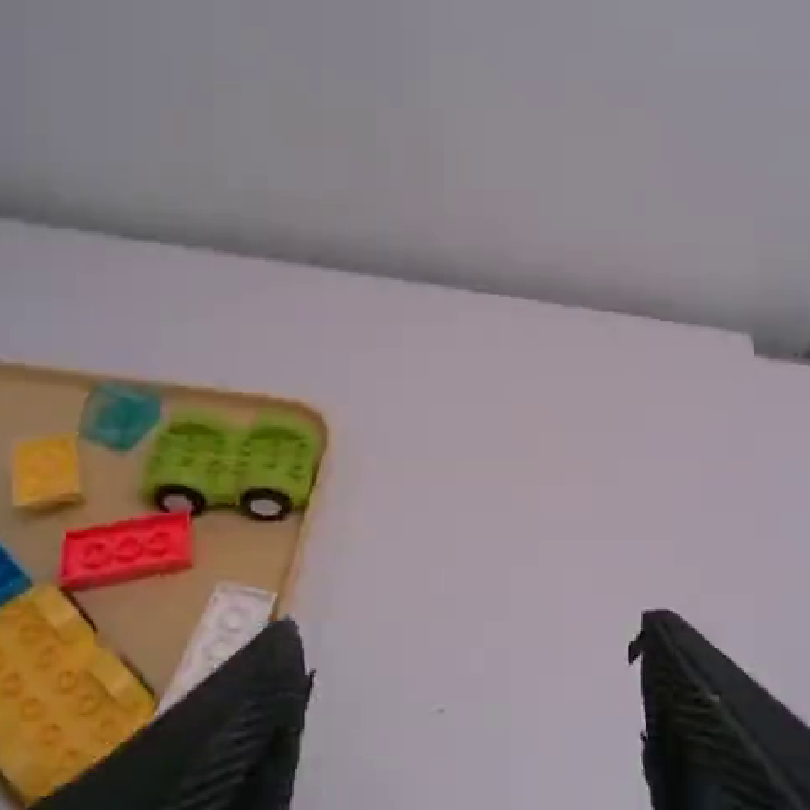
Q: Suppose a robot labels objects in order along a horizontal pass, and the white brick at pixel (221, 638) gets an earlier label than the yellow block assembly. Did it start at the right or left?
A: right
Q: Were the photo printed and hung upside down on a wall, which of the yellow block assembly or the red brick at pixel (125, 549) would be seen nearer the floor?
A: the red brick
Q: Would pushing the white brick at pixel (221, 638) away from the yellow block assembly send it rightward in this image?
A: yes
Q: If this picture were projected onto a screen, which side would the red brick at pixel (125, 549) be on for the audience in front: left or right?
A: left
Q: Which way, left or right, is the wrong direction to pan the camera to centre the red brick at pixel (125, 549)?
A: right
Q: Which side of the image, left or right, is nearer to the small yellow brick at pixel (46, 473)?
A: left
